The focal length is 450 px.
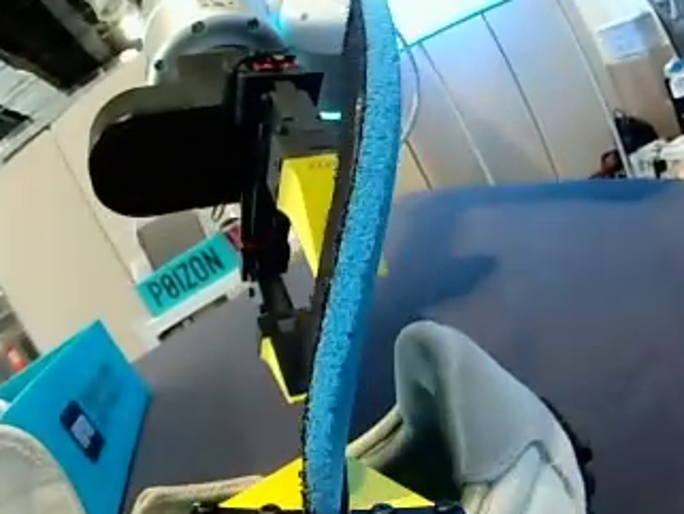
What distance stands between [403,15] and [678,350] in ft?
6.101

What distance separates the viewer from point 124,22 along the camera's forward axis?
17.415 ft

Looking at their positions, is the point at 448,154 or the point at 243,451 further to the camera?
the point at 448,154

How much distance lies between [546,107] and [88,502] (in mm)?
2714

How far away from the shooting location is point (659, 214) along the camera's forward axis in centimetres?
34.4

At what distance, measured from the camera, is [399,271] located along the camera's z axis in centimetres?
57.2

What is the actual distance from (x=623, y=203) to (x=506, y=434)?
40.9cm

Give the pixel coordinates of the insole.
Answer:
[346, 233]

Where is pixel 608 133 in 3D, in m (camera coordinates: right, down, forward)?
(1.699, -0.814, 2.447)

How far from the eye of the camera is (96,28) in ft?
17.484

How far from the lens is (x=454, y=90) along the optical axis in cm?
225.5

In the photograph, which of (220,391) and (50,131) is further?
(50,131)

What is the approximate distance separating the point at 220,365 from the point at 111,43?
6922 millimetres

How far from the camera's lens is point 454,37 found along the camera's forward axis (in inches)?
86.31

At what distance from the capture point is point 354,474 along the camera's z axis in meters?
0.099

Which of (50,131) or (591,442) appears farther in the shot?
(50,131)

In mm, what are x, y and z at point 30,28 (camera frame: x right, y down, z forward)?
(-4299, -3309, 4610)

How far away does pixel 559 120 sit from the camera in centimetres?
237.5
